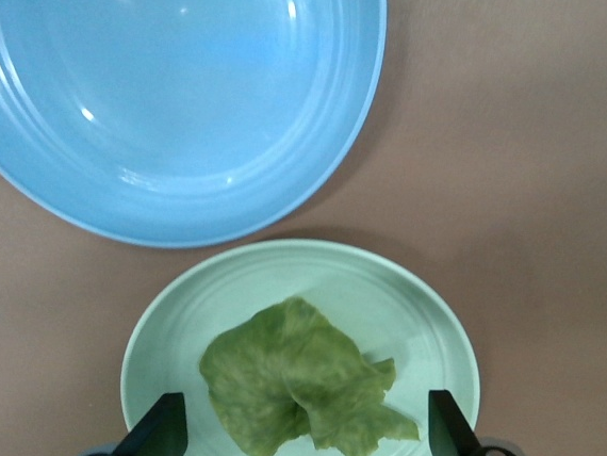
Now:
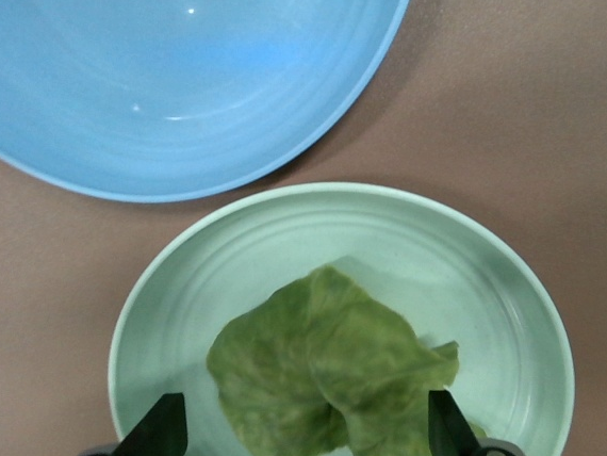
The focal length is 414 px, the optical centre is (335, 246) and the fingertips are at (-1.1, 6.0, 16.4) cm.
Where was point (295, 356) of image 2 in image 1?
[271, 366]
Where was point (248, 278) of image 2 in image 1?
[235, 302]
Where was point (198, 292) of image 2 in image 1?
[194, 312]
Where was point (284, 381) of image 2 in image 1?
[262, 385]
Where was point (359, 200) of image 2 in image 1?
[325, 250]
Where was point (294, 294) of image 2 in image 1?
[272, 317]
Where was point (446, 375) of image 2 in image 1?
[386, 382]
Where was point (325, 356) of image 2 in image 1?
[294, 368]
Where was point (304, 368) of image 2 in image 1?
[277, 375]
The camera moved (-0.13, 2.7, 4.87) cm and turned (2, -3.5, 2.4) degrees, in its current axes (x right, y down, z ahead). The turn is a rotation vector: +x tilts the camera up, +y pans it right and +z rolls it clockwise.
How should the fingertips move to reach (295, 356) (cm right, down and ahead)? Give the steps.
Same point in image 1: (271, 366)
Lens distortion: small
Without the rotation = (271, 366) rotated by (-2, 3.5, -2.4) degrees = (302, 383)
Disparity in y = 383 − 356 = 27 px
Pixels from centre = 383 − 246 = 137 px
Depth = (focal length × move down − pixels from centre × move ahead) / disparity = (414 × 2.7 − 137 × 4.87) / 27 = (1117.8 − 667.19) / 27 = 450.61 / 27 = 16.7 cm
Right of the camera = (x − centre x) × depth / focal length = (295 − 335) × 16.7 / 414 = -1.6 cm
Down from the camera = (y − centre y) × depth / focal length = (356 − 246) × 16.7 / 414 = 4.4 cm
Offset = (right, down, depth) − fingertips = (-1.6, 4.4, 16.7) − (-1.1, 6.0, 16.4) = (-0.5, -1.6, 0.3) cm
Would closing now pinch that exact spot? maybe
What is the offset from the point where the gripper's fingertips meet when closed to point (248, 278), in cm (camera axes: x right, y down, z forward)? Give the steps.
Same point in image 1: (235, 302)
Lens distortion: small
Without the rotation = (235, 302) rotated by (-2, 3.5, -2.4) degrees = (264, 320)
Disparity in y = 320 − 278 = 42 px
Pixels from centre = 320 − 246 = 74 px
Depth = (focal length × move down − pixels from centre × move ahead) / disparity = (414 × 2.7 − 74 × 4.87) / 42 = (1117.8 − 360.38) / 42 = 757.42 / 42 = 18.0 cm
Right of the camera = (x − centre x) × depth / focal length = (248 − 335) × 18.0 / 414 = -3.8 cm
Down from the camera = (y − centre y) × depth / focal length = (278 − 246) × 18.0 / 414 = 1.4 cm
Offset = (right, down, depth) − fingertips = (-3.8, 1.4, 18.0) − (-1.1, 6.0, 16.4) = (-2.7, -4.6, 1.6) cm
Would closing now pinch that exact spot? no
